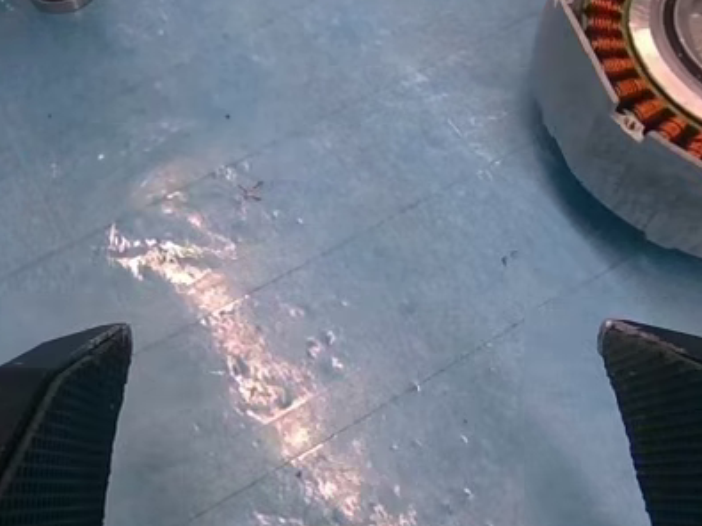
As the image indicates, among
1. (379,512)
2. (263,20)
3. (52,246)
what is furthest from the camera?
(263,20)

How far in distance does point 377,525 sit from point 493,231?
74 millimetres

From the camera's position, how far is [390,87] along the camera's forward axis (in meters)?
0.190

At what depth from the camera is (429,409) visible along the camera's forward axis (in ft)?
0.502

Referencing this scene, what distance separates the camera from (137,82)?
0.615 ft

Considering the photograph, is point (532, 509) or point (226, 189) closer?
point (532, 509)

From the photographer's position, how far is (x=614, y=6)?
0.167 meters

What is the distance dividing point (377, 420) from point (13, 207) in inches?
4.09

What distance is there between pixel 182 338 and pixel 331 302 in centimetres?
3.5

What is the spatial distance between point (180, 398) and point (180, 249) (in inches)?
1.45

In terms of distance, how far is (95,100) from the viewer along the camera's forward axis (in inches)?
7.25

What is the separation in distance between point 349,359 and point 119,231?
0.210 feet

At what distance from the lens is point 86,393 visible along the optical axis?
3.26 inches

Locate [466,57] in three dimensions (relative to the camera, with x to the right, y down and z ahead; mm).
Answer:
(31, -56, 196)

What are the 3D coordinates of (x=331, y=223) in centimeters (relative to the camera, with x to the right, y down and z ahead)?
(-0.5, -1.0, 17.2)

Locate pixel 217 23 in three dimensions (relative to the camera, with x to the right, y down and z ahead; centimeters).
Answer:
(-3.8, -6.8, 19.7)

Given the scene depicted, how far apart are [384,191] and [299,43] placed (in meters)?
0.053

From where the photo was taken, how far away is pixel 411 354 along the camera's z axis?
0.158 metres

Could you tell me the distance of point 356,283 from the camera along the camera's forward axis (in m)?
0.165

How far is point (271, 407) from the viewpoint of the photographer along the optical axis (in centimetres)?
15.1

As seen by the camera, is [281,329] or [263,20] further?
[263,20]

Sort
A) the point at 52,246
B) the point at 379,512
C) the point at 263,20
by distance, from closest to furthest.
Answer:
the point at 379,512, the point at 52,246, the point at 263,20

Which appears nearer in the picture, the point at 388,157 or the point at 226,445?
the point at 226,445
